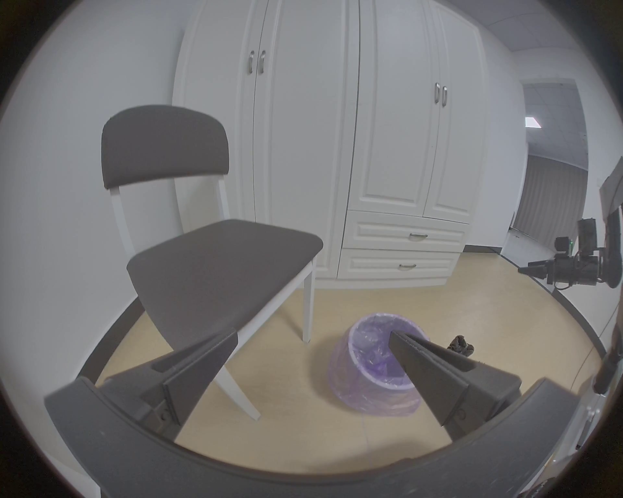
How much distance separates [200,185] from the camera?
2.061ft

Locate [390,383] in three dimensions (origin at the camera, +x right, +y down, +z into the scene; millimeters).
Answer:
(163, 277, 269)

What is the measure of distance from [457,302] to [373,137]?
3.405 ft

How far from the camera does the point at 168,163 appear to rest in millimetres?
329

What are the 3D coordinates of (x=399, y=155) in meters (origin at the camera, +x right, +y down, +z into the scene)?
(0.376, -0.404, 0.608)

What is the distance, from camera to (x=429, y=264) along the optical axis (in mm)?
862

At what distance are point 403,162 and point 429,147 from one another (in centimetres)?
16.1

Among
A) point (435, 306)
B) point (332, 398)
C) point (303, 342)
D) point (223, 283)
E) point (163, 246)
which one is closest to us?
point (223, 283)

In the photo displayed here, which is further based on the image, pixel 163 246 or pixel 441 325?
pixel 441 325

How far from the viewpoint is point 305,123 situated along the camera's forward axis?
21.66 inches

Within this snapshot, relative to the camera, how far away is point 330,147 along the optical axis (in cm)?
59.5

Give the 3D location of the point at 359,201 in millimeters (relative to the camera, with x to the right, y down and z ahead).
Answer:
(208, -209, 698)

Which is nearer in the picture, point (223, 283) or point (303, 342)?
point (223, 283)

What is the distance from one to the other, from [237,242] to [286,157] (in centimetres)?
42.6

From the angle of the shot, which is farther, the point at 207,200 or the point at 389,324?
the point at 207,200

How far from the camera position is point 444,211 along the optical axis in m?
0.722

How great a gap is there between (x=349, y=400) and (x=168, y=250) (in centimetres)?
56.2

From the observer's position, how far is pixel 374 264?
0.849 m

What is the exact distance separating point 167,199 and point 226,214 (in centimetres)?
57.7

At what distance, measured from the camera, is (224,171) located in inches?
19.70

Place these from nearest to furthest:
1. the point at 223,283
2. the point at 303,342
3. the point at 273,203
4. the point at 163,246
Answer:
the point at 223,283
the point at 163,246
the point at 303,342
the point at 273,203

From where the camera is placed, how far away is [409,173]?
2.113 feet

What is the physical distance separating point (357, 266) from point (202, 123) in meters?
0.878
